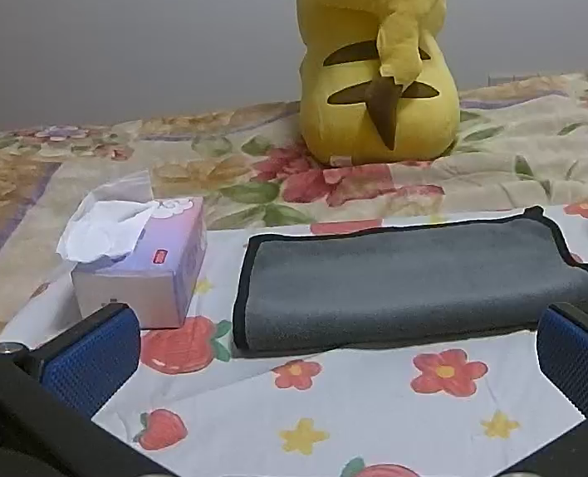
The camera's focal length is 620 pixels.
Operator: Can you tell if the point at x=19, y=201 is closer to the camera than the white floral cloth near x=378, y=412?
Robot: no
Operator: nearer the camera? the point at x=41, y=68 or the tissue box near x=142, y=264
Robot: tissue box near x=142, y=264
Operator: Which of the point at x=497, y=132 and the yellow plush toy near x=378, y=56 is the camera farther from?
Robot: point at x=497, y=132
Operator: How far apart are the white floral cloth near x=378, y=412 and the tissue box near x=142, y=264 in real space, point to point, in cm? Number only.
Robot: 22.1
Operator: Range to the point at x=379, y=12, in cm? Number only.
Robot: 76.8
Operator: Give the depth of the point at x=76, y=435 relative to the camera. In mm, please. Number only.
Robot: 75
